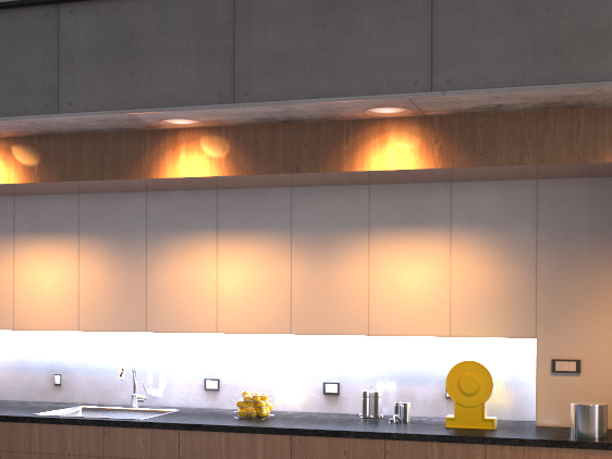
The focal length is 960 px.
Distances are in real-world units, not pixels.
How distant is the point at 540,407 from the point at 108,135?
9.60 feet

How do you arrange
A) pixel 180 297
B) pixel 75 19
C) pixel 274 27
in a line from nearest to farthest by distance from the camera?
1. pixel 274 27
2. pixel 75 19
3. pixel 180 297

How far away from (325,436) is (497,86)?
2.04 m

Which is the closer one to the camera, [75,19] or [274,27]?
[274,27]

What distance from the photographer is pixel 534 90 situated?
14.7ft

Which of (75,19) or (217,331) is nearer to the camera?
(75,19)

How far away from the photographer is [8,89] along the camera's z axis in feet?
17.5

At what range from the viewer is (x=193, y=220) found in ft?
19.9

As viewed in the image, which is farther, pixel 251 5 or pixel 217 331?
pixel 217 331

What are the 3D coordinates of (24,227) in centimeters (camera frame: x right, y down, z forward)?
(-186, -1, 644)

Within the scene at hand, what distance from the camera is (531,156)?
16.2 feet

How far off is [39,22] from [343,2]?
169cm

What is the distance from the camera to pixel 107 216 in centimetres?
626

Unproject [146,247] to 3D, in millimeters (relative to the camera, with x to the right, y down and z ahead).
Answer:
(-1013, 118, 6162)

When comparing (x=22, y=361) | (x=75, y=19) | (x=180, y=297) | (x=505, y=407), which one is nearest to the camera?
(x=75, y=19)

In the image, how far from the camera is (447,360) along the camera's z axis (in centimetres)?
575

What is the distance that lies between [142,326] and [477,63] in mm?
2791

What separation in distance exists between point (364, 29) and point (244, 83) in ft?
2.14

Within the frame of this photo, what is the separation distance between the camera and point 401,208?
567cm

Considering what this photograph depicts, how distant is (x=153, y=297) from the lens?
20.1 ft

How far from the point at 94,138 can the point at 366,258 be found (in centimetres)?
174

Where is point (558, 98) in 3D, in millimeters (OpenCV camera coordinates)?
(1204, -623, 4659)

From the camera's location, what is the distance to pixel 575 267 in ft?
17.5
